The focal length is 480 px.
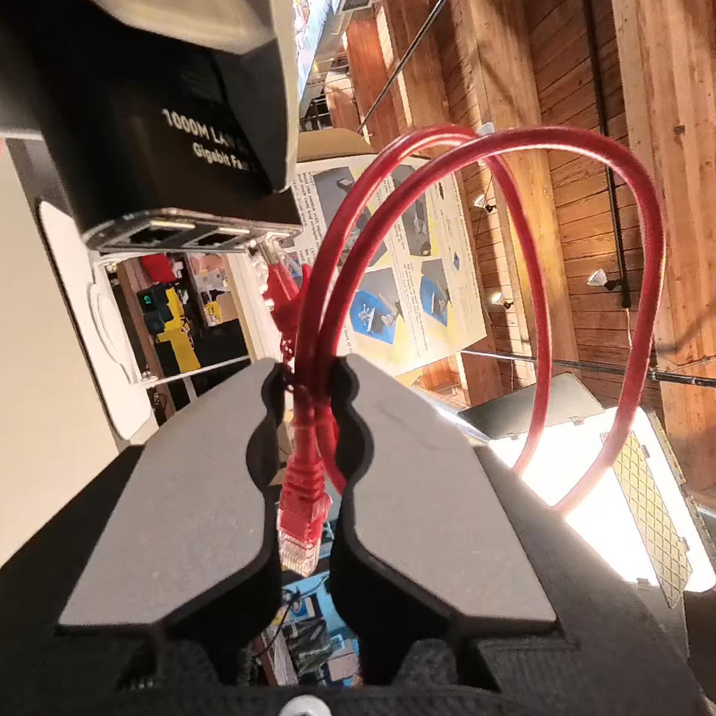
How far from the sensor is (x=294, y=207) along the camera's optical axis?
0.144 meters

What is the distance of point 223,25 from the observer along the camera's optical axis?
0.320ft

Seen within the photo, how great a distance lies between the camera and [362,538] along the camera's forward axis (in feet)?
0.240

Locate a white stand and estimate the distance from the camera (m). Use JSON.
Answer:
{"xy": [96, 318], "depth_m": 0.449}

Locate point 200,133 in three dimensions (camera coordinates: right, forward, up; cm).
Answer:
(-3.5, 10.7, 4.9)

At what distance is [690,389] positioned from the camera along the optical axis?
2.637 metres

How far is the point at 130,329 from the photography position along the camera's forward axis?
1.506m

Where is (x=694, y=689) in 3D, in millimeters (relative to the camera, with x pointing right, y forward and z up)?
(39, 58, -40)

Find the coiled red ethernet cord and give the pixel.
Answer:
(517, 219)

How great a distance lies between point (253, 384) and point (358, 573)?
0.056m

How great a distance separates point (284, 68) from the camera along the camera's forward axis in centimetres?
11.2

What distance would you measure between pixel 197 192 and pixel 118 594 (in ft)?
0.255

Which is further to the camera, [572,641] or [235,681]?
[235,681]

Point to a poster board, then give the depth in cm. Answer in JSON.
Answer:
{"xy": [418, 256], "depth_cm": 69.0}

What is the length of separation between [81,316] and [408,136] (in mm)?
377

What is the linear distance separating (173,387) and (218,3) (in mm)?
1704

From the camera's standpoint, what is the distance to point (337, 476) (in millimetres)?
134

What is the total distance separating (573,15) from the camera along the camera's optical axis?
320.5cm

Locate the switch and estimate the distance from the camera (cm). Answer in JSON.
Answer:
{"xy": [152, 144], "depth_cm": 9.2}
